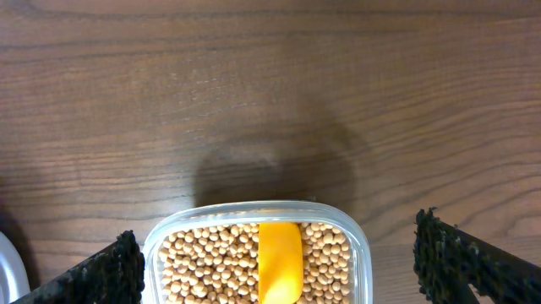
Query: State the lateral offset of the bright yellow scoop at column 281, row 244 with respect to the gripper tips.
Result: right: 0.3 inches
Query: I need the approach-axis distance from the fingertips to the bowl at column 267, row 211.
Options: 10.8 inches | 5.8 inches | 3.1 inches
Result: 3.1 inches
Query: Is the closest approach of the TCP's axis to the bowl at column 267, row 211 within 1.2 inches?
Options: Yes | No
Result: No
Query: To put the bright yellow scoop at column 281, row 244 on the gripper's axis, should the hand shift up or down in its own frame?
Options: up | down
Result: down
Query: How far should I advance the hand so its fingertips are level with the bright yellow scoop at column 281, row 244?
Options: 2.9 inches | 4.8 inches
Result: 2.9 inches
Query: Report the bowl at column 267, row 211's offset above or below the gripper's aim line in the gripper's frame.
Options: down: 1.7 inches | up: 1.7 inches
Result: down: 1.7 inches
